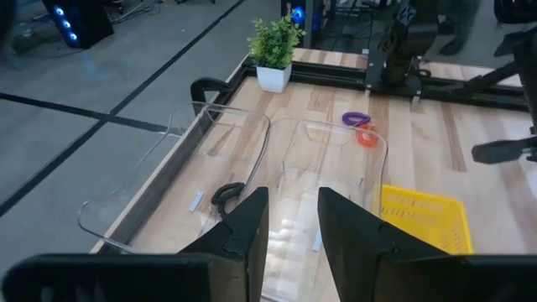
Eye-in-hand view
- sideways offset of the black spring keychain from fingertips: left: 7.7 centimeters
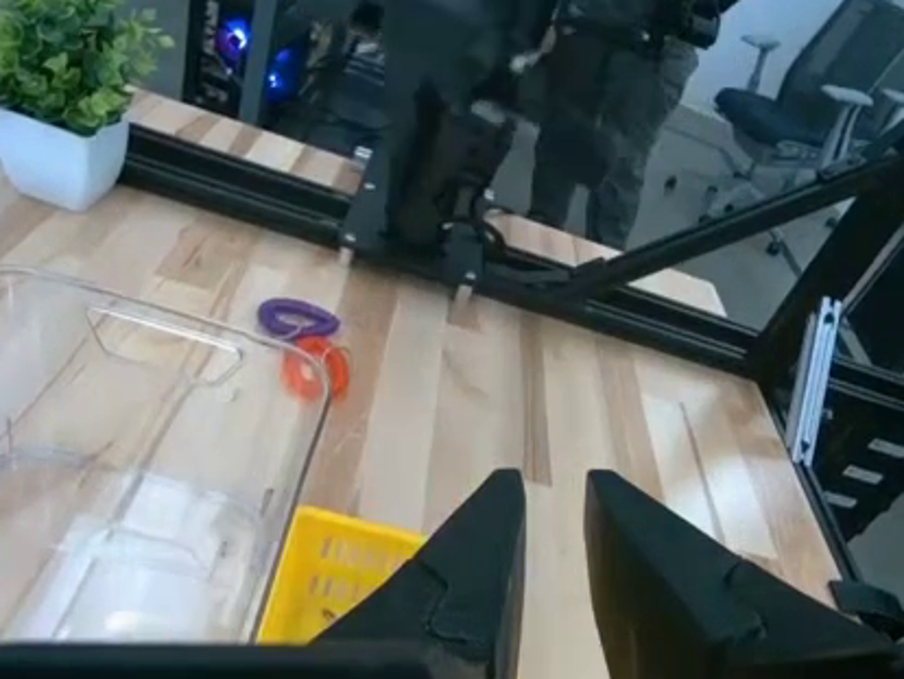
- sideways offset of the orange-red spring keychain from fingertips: left: 12.9 centimeters
